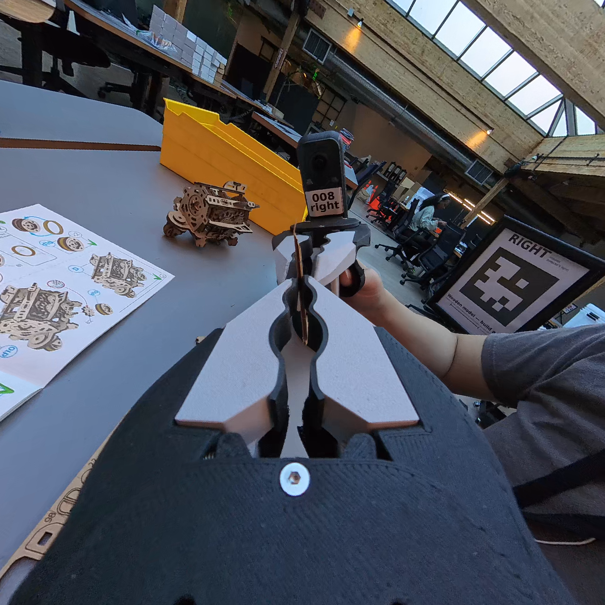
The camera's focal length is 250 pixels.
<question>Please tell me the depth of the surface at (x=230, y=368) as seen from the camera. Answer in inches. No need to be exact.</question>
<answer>~3 in</answer>
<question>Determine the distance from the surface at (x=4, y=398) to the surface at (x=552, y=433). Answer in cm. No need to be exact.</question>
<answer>~46 cm</answer>
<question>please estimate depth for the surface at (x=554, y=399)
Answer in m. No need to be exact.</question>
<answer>~0.30 m</answer>
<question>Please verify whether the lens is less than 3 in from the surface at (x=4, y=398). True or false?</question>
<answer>false</answer>
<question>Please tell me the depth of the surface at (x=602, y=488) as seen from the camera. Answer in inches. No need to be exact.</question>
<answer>~9 in</answer>
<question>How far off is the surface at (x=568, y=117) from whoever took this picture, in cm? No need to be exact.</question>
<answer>~490 cm</answer>
